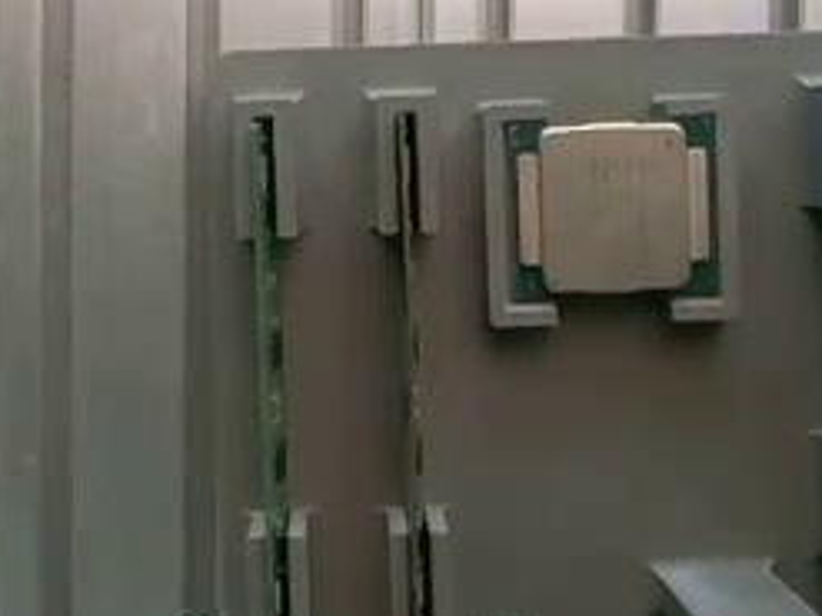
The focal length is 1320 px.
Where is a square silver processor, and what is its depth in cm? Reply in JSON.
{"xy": [617, 181], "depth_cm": 33.7}
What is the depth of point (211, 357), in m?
0.358
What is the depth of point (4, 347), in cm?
35.9
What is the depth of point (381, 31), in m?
0.359
